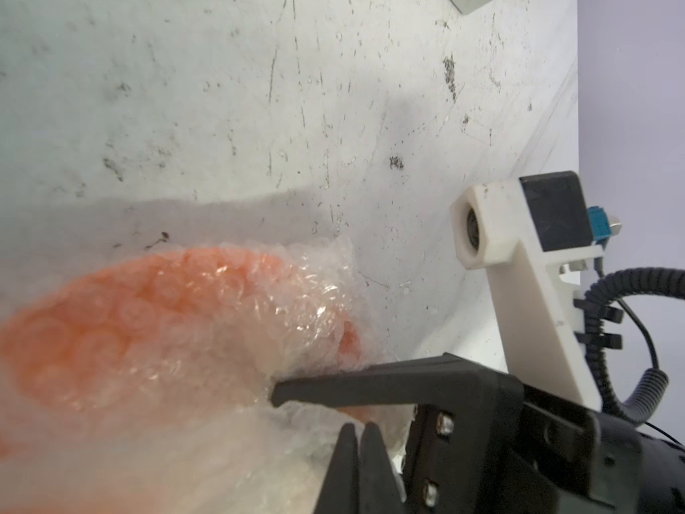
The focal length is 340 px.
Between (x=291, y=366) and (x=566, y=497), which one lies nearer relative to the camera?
(x=566, y=497)

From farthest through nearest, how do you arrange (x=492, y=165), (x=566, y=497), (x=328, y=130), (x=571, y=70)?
(x=571, y=70) → (x=492, y=165) → (x=328, y=130) → (x=566, y=497)

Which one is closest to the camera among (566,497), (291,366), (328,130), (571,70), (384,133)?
(566,497)

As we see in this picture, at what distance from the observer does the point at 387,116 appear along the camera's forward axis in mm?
184

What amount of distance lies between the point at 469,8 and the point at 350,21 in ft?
0.381

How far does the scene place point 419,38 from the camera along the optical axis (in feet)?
0.654

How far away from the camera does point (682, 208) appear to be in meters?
0.451

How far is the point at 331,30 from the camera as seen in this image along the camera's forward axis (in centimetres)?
15.6

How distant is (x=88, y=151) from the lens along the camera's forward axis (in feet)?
0.333

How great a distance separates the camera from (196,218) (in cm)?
12.2

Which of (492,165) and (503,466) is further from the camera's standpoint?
(492,165)

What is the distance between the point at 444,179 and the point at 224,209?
0.504ft

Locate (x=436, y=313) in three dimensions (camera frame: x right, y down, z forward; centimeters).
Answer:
(6.4, 3.5, 22.6)

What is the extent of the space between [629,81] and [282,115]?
1.842ft

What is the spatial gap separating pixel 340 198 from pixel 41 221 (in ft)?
0.350

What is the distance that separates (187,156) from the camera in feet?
0.389

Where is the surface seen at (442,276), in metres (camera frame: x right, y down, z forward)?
(0.069, 0.012, 0.229)

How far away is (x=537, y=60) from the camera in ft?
1.090

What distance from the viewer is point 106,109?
10.3 cm

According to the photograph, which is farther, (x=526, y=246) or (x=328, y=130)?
(x=328, y=130)

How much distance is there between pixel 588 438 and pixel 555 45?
426 millimetres

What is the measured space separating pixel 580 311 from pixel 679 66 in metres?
0.517

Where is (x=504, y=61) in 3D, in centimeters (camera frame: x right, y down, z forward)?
(13.9, -15.7, 27.8)
